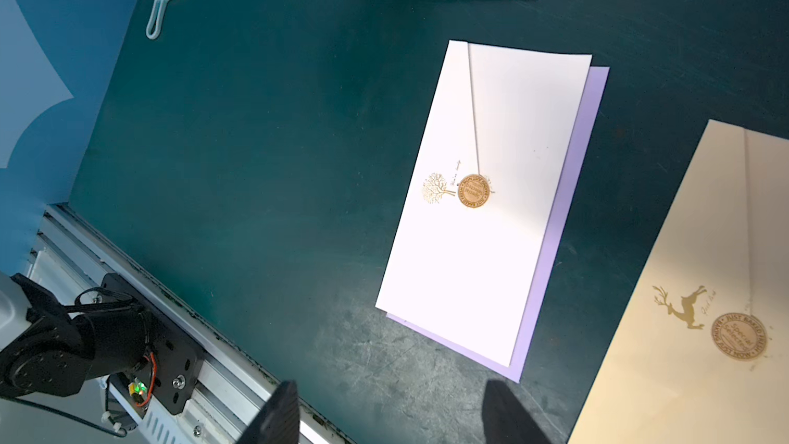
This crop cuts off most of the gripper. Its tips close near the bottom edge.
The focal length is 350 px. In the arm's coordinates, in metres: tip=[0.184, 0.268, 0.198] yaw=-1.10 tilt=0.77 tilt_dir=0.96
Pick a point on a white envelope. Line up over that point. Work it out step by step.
White envelope: pixel (458, 275)
Where the gripper would land: (489, 326)
Gap right in the image ~ -0.022 m
Gap up in the image ~ 0.035 m
Image right, in the arm's axes = (cos(yaw), sin(yaw)) = (cos(-1.10), sin(-1.10)) = (0.454, -0.891)
Image up, in the arm's axes = (-sin(yaw), cos(yaw)) = (0.891, 0.454)
Move = gap right * image right + gap up * image up = -0.022 * (0.454, -0.891) + 0.035 * (0.891, 0.454) = (0.021, 0.035) m
Target = tip + move = (0.184, 0.268) + (0.021, 0.035) = (0.205, 0.303) m
Distance to move = sqrt(0.021**2 + 0.035**2) = 0.041 m
Lined up already (within 0.02 m)? 0.041 >= 0.02, so no
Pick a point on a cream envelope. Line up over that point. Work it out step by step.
Cream envelope: pixel (729, 439)
Where the gripper would land: (489, 326)
Gap right in the image ~ 0.132 m
Gap up in the image ~ -0.053 m
Image right, in the arm's axes = (cos(yaw), sin(yaw)) = (cos(-1.10), sin(-1.10)) = (0.454, -0.891)
Image up, in the arm's axes = (-sin(yaw), cos(yaw)) = (0.891, 0.454)
Move = gap right * image right + gap up * image up = 0.132 * (0.454, -0.891) + (-0.053) * (0.891, 0.454) = (0.013, -0.142) m
Target = tip + move = (0.184, 0.268) + (0.013, -0.142) = (0.197, 0.126) m
Distance to move = sqrt(0.013**2 + (-0.142)**2) = 0.143 m
Lined up already (within 0.02 m)? 0.143 >= 0.02, so no
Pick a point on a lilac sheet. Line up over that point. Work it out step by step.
Lilac sheet: pixel (597, 74)
Where the gripper would land: (489, 326)
Gap right in the image ~ 0.088 m
Gap up in the image ~ 0.172 m
Image right, in the arm's axes = (cos(yaw), sin(yaw)) = (cos(-1.10), sin(-1.10)) = (0.454, -0.891)
Image up, in the arm's axes = (-sin(yaw), cos(yaw)) = (0.891, 0.454)
Move = gap right * image right + gap up * image up = 0.088 * (0.454, -0.891) + 0.172 * (0.891, 0.454) = (0.193, 0.000) m
Target = tip + move = (0.184, 0.268) + (0.193, 0.000) = (0.377, 0.268) m
Distance to move = sqrt(0.193**2 + 0.000**2) = 0.193 m
Lined up already (within 0.02 m)? 0.193 >= 0.02, so no
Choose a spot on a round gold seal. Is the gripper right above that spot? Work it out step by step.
Round gold seal: pixel (736, 332)
Where the gripper would land: (489, 326)
Gap right in the image ~ 0.143 m
Gap up in the image ~ 0.003 m
Image right, in the arm's axes = (cos(yaw), sin(yaw)) = (cos(-1.10), sin(-1.10)) = (0.454, -0.891)
Image up, in the arm's axes = (-sin(yaw), cos(yaw)) = (0.891, 0.454)
Move = gap right * image right + gap up * image up = 0.143 * (0.454, -0.891) + 0.003 * (0.891, 0.454) = (0.068, -0.126) m
Target = tip + move = (0.184, 0.268) + (0.068, -0.126) = (0.252, 0.142) m
Distance to move = sqrt(0.068**2 + (-0.126)**2) = 0.143 m
Lined up (within 0.02 m)? 0.143 >= 0.02, so no
